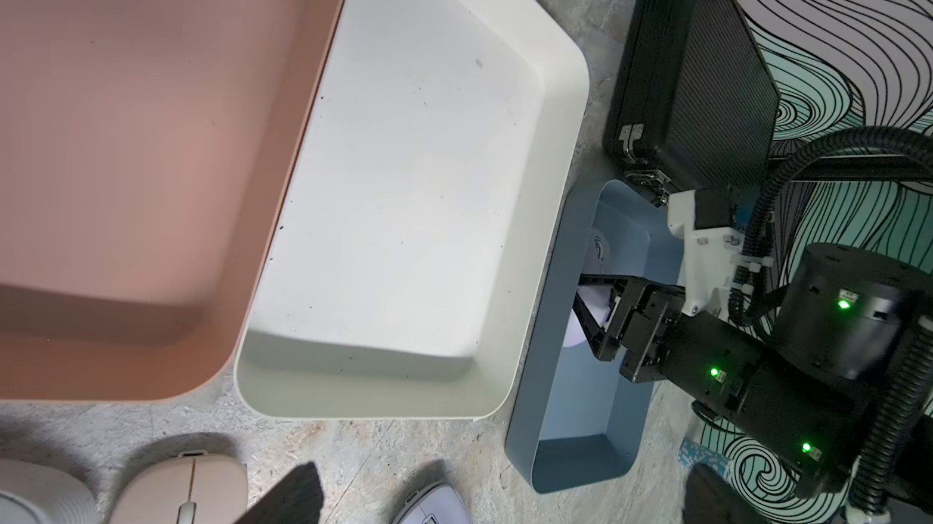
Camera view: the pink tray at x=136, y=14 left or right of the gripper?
left

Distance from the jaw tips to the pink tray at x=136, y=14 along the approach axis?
136 mm

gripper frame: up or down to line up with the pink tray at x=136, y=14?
up

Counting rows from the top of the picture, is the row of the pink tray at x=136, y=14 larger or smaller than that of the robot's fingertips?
smaller

